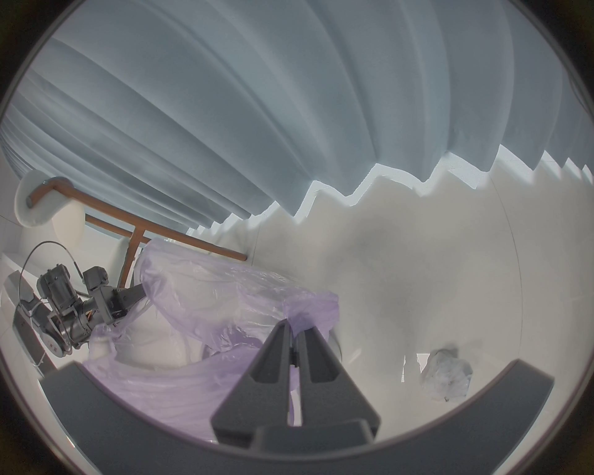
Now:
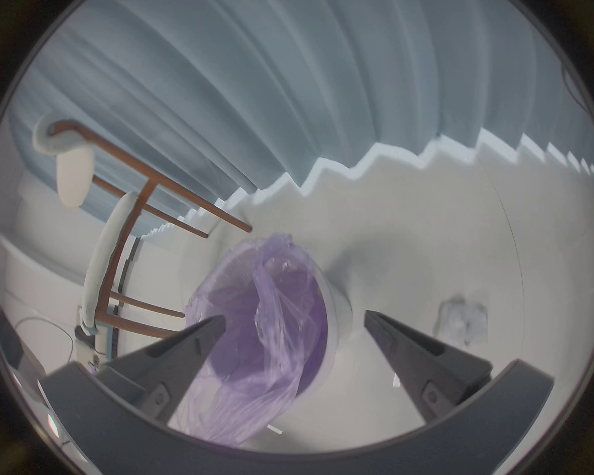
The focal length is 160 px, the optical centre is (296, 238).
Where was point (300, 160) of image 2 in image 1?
[290, 187]
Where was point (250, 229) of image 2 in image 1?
[245, 258]
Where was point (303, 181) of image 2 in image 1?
[296, 208]
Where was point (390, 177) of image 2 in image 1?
[391, 206]
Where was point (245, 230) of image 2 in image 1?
[239, 259]
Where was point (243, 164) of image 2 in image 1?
[232, 194]
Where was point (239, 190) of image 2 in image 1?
[232, 216]
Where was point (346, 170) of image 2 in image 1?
[342, 197]
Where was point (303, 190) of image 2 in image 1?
[296, 217]
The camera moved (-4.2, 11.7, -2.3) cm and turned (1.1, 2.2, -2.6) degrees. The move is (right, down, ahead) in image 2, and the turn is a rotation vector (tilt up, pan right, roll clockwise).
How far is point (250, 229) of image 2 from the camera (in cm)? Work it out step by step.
Same point in image 1: (245, 258)
Lens distortion: small
Corrected for the turn = (245, 258) rotated by (-1.1, -2.2, 2.6) degrees = (237, 259)
Parallax in y = 259 - 229 = 30 px
Pixels from centre = 259 - 238 = 21 px
Depth = (focal length × move down - pixels from centre × move ahead) / parallax = (160 × 11.7 - 21 × (-2.3)) / 30 = (1872 - (-48.3)) / 30 = 1920.3 / 30 = 64.0 cm
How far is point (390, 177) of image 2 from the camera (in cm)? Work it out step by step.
Same point in image 1: (391, 206)
Lens distortion: too large to triangulate
Depth ≈ 42.5 cm
